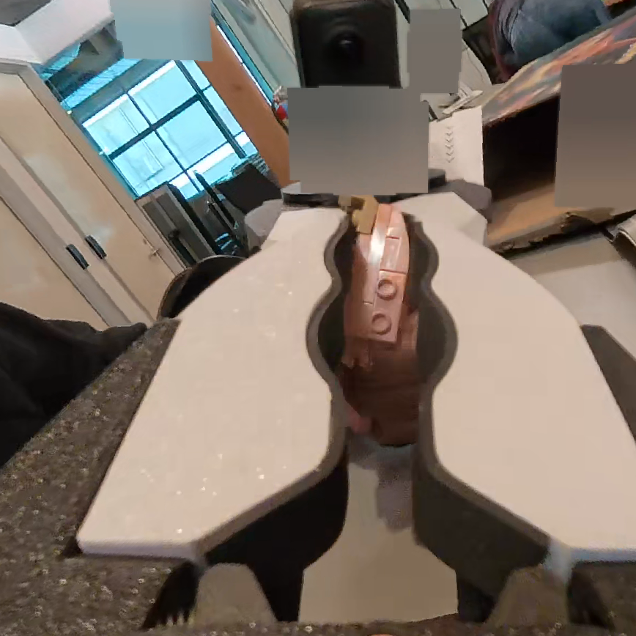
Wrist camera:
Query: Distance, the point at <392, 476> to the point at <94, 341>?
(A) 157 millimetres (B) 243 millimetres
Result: B
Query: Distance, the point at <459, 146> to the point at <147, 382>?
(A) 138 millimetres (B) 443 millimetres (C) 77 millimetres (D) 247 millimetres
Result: B
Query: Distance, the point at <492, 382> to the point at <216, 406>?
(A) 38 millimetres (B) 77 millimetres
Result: A
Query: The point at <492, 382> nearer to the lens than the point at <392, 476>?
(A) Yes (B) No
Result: A
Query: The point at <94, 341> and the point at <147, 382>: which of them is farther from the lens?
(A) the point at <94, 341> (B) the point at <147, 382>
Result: A
